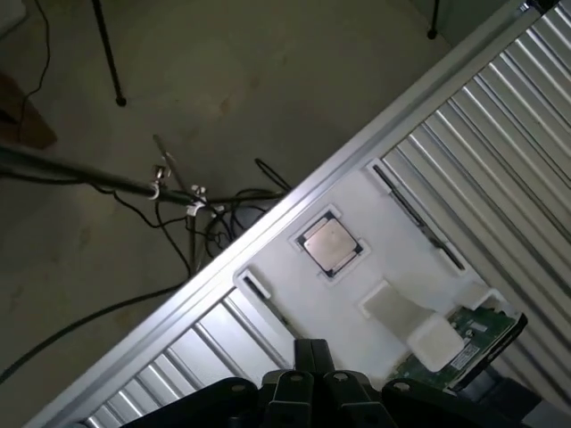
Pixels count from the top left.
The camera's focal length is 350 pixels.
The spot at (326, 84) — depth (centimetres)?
125.8cm or so.

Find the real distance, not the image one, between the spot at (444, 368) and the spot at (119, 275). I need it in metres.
Roughly 1.159m.

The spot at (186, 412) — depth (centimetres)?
The spot at (186, 412) sits about 8.9cm away.

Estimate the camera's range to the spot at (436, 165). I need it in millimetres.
Its depth is about 377mm.

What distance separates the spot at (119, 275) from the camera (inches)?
Roughly 47.8in.

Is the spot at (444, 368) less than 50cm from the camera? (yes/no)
Yes.

